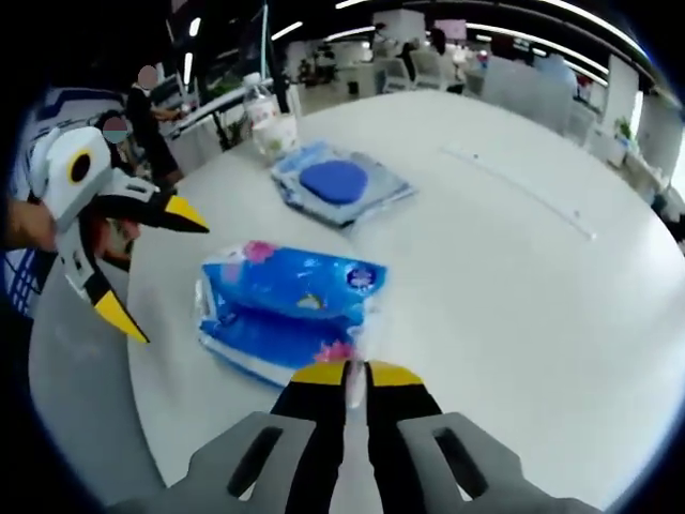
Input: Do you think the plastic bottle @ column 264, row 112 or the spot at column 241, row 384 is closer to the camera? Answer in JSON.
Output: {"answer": "spot at column 241, row 384"}
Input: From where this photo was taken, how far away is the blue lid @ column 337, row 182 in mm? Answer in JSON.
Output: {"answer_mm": 275}
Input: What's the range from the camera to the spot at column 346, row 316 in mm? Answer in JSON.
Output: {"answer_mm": 137}
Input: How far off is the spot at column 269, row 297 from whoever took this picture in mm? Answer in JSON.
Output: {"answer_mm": 154}
